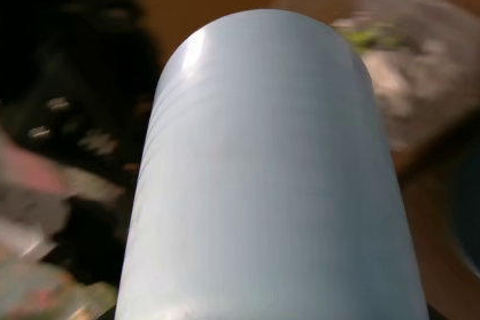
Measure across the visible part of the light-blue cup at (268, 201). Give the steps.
Actual size ≈ 6.4 cm
Opposite edges: (136, 201), (401, 201)
Size in pixels = 401 − 136 = 265 px
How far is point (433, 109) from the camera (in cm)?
39.0
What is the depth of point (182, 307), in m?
0.064
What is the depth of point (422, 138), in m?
0.414
